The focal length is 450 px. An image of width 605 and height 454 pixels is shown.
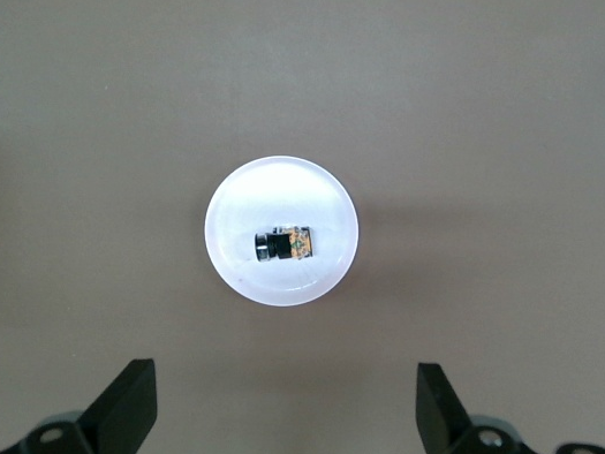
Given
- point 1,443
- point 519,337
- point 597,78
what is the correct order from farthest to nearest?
point 1,443, point 519,337, point 597,78

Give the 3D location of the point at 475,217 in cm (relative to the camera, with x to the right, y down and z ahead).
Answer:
(21.5, -1.2, 54.6)

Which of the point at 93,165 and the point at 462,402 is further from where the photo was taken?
the point at 462,402

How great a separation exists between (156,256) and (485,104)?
44.7 centimetres

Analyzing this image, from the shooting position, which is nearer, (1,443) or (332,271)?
(332,271)

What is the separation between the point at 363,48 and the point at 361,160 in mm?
130

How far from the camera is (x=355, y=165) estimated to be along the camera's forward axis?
539 millimetres

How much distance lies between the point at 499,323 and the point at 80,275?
0.544 m

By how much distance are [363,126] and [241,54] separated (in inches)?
6.55

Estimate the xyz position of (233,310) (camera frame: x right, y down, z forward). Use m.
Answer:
(-0.089, 0.107, 0.583)

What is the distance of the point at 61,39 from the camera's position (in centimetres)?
52.3

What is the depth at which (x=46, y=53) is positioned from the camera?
52.7 centimetres

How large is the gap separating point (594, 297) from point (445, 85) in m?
0.335

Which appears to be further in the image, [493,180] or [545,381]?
[545,381]

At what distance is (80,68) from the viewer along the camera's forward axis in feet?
1.736

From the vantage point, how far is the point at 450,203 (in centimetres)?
54.3

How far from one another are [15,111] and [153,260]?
24.4cm

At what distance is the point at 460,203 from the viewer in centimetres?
54.3

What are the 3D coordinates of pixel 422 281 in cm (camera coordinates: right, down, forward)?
(15.3, 6.9, 56.5)

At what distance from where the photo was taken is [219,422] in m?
0.616

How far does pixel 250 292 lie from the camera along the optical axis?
0.564 m

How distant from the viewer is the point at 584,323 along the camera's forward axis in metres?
0.567

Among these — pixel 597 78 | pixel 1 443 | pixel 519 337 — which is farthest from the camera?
pixel 1 443
